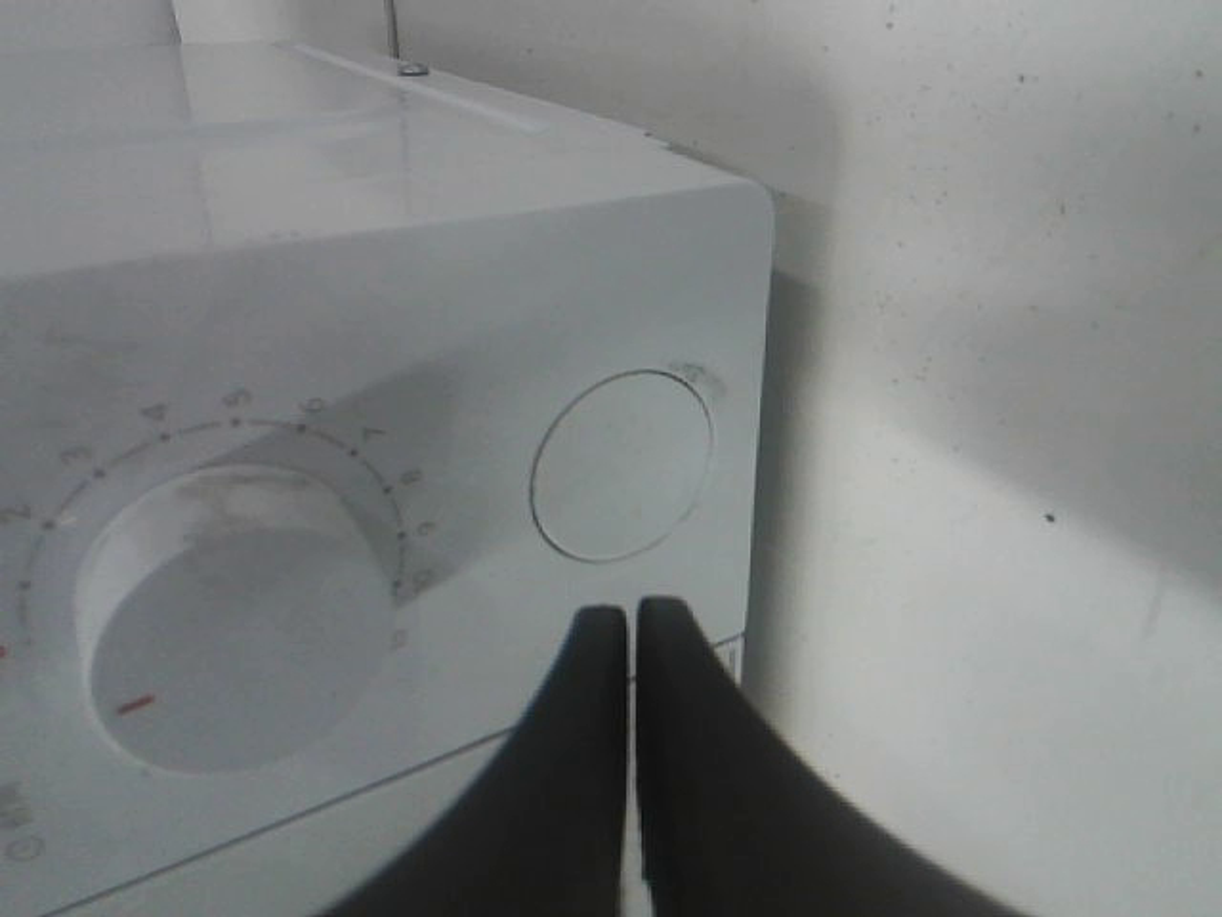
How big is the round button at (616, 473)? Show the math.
True size ≈ 3.4 cm
Edge pixels: (547, 543), (698, 392)
Apparent size = √((698 − 547)² + (543 − 392)²) = 214 px
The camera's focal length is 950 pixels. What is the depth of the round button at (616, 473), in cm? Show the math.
Depth = focal length × true size ÷ apparent size = 950 × 3.4 ÷ 214 = 15.1 cm
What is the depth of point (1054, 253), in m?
0.124
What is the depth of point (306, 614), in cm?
12.0
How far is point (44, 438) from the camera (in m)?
0.113
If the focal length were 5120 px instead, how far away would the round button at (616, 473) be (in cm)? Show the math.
Depth = focal length × true size ÷ apparent size = 5120 × 3.4 ÷ 214 = 81.3 cm
